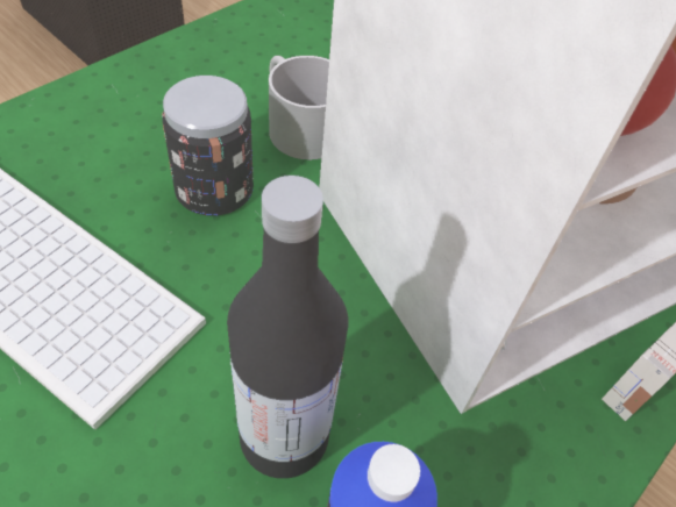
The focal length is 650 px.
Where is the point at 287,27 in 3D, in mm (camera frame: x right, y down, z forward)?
(-71, -321, 913)

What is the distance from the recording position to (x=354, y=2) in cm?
50.5

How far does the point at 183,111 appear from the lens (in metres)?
0.606

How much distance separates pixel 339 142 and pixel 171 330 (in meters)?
0.235

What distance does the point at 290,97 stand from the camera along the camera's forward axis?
2.580 ft

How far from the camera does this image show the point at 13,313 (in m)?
0.593

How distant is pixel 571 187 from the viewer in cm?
35.3

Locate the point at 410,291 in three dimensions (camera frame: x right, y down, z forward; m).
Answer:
(0.066, 0.034, 0.592)

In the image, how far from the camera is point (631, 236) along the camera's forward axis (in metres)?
0.533

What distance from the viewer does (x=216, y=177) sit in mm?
643

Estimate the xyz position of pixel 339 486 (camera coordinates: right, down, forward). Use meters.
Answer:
(0.001, 0.150, 0.423)

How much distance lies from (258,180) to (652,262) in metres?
0.413

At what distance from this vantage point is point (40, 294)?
1.977 ft

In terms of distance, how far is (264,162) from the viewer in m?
0.750
